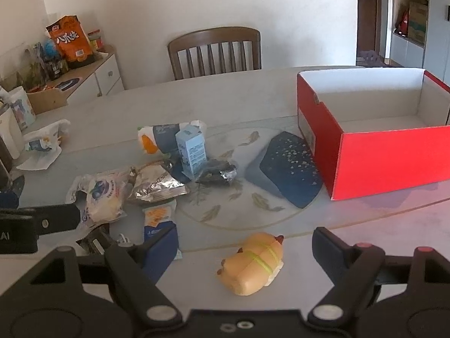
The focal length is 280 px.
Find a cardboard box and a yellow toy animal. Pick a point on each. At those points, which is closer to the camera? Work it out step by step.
Cardboard box: at (417, 121), depth ~ 50.8 cm
Yellow toy animal: at (257, 263), depth ~ 25.7 cm
Compare the depths: 25.7 < 50.8
Answer: yellow toy animal
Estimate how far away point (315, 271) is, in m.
0.29
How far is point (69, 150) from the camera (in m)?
0.55
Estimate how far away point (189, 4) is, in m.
1.19
